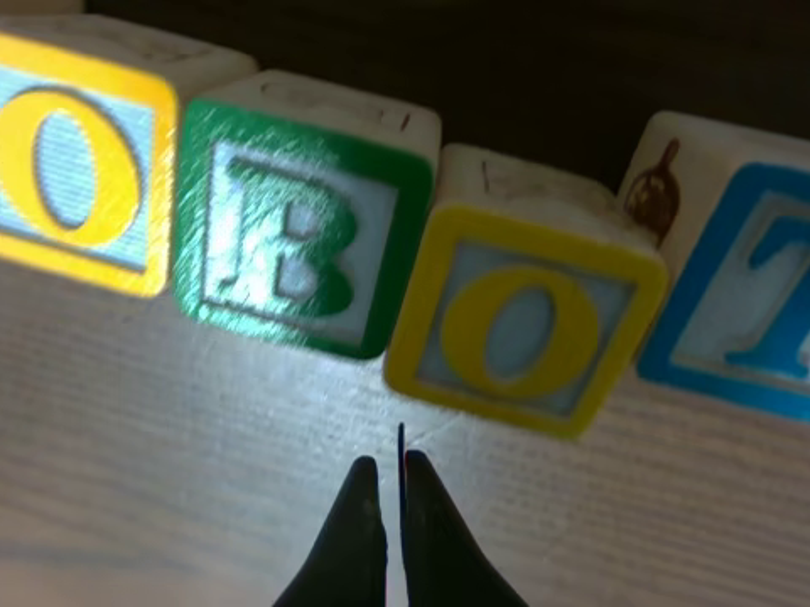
Based on the image, is the yellow block at pixel 559,260 less than 0.012 meters across? (Y/N)
N

Compared with the yellow block at pixel 559,260, is the cube at pixel 783,218 further right or left in the photo?
right

